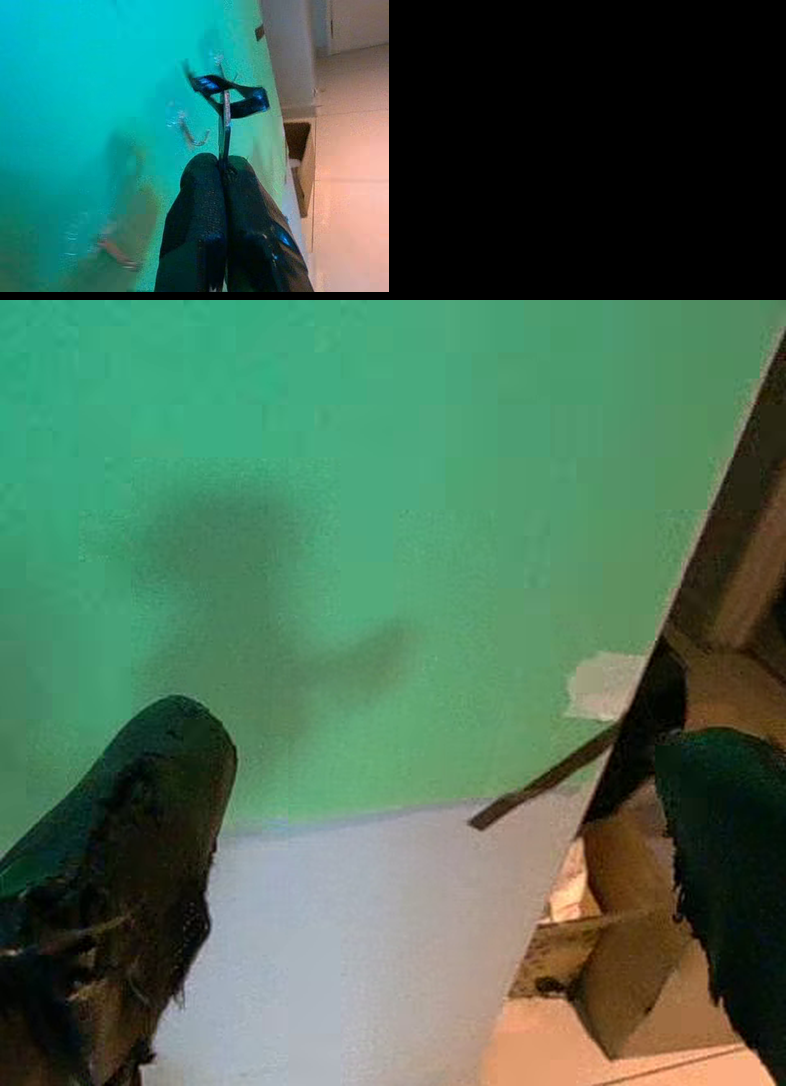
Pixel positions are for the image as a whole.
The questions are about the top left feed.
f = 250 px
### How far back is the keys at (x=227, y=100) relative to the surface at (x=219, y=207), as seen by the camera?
0.029 meters

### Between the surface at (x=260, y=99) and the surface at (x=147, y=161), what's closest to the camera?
The surface at (x=260, y=99)

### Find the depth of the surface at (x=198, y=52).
0.185 meters

